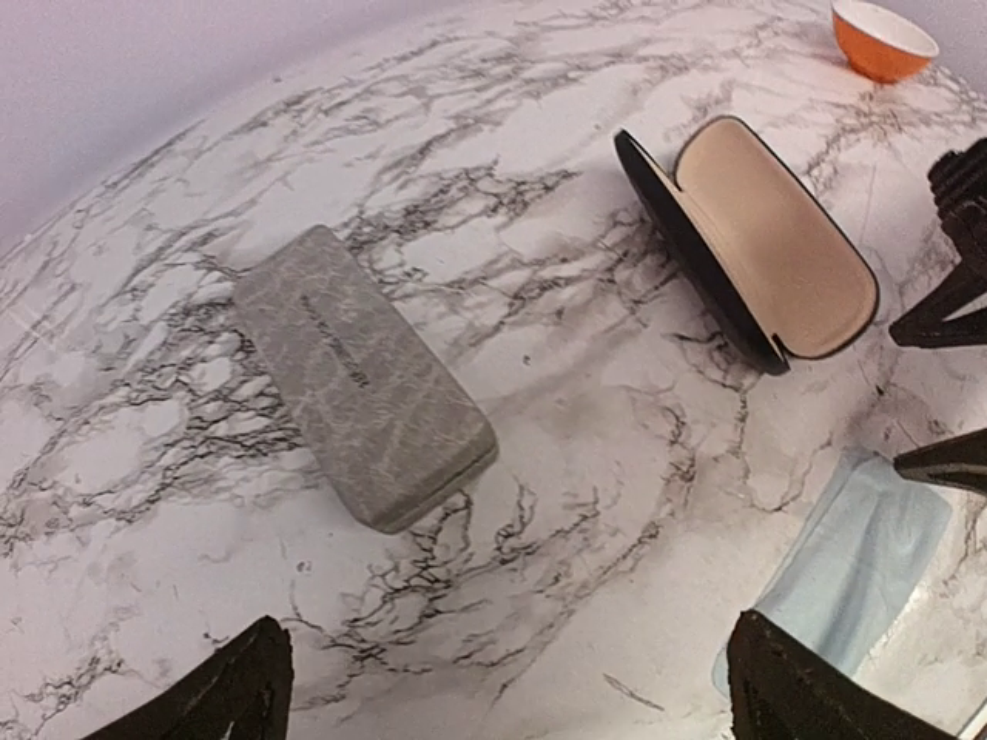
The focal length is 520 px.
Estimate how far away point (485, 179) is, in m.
0.32
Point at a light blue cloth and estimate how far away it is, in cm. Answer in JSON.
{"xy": [844, 581], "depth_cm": 18.3}
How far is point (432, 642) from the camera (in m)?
0.20
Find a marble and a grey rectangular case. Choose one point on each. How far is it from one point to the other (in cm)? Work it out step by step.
Marble: pixel (563, 602), depth ≈ 19.8 cm
Grey rectangular case: pixel (395, 432), depth ≈ 20.0 cm
Gap in the image plane ≈ 9.7 cm
Depth gap = 20.0 - 19.8 = 0.2 cm
Distance = √(gap in the image plane² + depth gap²) = √(9.7² + 0.2²) = 9.7 cm
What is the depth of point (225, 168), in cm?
37.3
